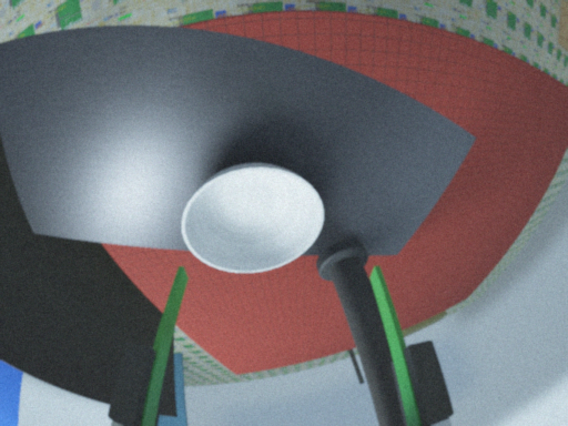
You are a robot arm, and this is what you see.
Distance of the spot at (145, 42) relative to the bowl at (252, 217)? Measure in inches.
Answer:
About 8.9in apart.
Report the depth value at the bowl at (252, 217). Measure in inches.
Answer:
11.7in from the camera.
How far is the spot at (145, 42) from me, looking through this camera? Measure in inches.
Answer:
It's 5.8in away.
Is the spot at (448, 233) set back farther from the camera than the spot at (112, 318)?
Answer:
no
